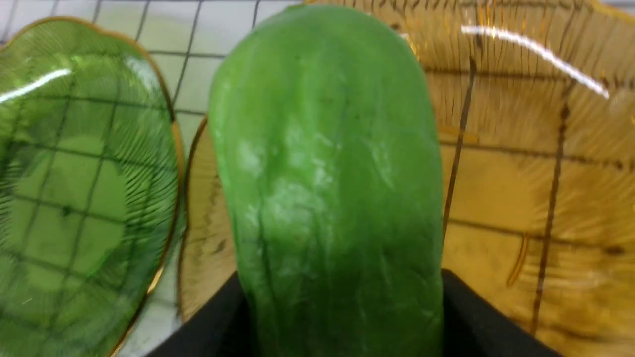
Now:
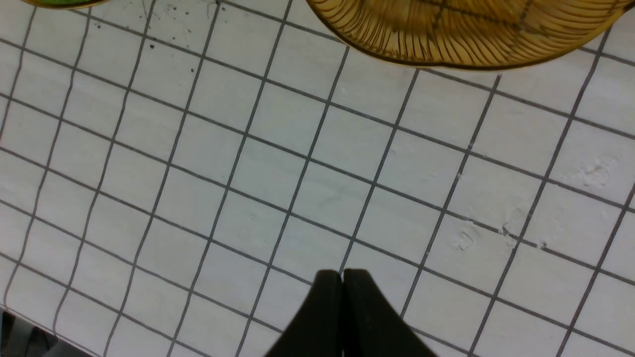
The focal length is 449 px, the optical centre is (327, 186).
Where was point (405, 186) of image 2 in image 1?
out of view
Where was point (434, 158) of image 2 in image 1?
out of view
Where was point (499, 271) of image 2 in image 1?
out of view
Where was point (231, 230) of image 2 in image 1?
out of view
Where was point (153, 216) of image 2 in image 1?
out of view
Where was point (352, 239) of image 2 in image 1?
out of view
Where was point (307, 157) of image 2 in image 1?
out of view
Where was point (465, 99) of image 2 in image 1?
out of view
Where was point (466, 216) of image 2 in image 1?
out of view
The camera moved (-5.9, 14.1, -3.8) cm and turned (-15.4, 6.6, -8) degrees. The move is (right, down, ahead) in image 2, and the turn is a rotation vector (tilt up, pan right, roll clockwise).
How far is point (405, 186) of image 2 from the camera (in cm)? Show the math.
Same point in image 1: out of view, so can't triangulate
Depth ≈ 29.4 cm
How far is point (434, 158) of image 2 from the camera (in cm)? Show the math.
Same point in image 1: out of view, so can't triangulate
Depth ≈ 28.9 cm
